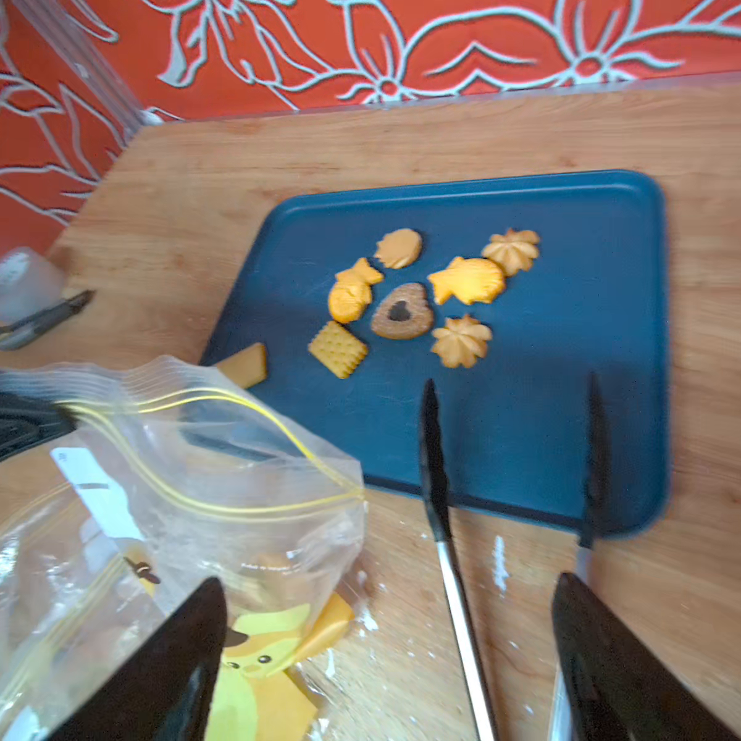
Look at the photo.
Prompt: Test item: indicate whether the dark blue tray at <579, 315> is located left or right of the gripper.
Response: Right

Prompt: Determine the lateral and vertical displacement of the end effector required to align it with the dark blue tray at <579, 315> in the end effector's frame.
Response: Right: 13.6 cm; down: 2.0 cm

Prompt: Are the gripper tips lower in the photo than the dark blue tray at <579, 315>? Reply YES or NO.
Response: YES

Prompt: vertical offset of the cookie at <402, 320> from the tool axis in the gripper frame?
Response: Down: 3.7 cm

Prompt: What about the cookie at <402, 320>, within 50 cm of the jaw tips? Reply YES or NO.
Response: YES

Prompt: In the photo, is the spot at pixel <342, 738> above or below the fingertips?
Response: Below

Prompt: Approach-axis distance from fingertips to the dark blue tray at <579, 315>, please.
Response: Around 22.6 cm

